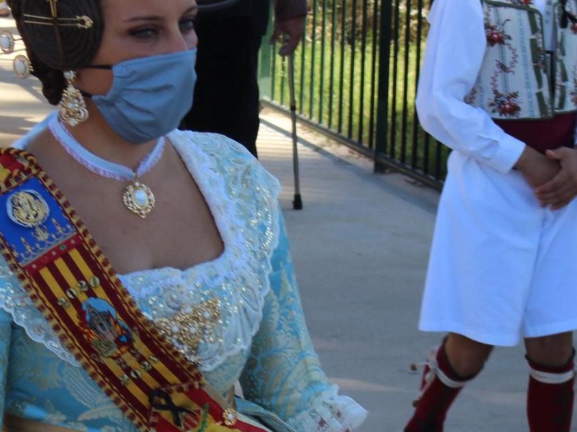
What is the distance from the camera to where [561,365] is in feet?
15.9

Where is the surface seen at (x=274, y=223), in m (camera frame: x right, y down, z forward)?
(-0.02, 0.01, 2.45)

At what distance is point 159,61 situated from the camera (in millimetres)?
2200

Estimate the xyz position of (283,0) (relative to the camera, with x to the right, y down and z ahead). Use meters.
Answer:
(-0.02, -0.86, 7.00)

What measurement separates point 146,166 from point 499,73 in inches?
101

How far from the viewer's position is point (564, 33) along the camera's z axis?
478 centimetres

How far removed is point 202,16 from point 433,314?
226 centimetres

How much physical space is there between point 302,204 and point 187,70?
21.9 ft

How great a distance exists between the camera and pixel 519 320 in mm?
4766

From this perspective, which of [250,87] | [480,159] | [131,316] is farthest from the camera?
[250,87]

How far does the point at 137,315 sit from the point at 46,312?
4.5 inches

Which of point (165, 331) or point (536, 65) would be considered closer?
point (165, 331)

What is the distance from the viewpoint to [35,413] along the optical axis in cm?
223

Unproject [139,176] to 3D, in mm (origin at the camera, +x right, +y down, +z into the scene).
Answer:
(-196, -52, 2314)

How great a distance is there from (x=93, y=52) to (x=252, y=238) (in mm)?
361

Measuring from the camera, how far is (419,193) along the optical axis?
925 cm

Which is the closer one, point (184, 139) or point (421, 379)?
point (184, 139)

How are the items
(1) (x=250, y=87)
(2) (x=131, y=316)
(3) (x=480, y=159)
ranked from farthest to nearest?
(1) (x=250, y=87), (3) (x=480, y=159), (2) (x=131, y=316)

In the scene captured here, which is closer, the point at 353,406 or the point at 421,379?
the point at 353,406

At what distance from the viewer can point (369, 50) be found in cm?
1026

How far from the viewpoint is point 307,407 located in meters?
2.46

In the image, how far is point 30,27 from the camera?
2.24 m

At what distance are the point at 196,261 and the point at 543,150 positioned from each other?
8.58ft
